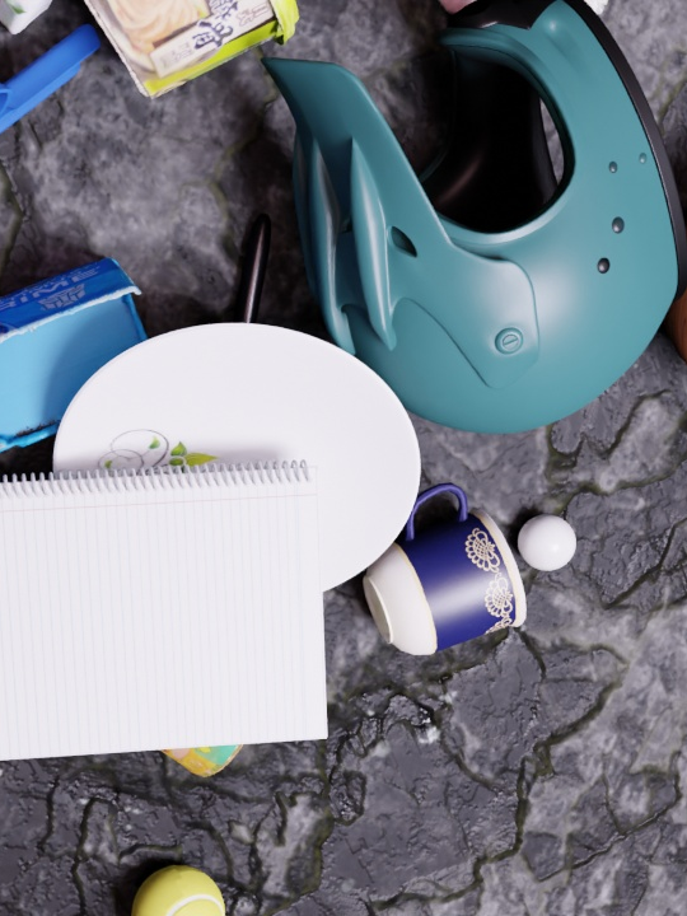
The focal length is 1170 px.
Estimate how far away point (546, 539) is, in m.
0.818
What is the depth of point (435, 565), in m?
0.757
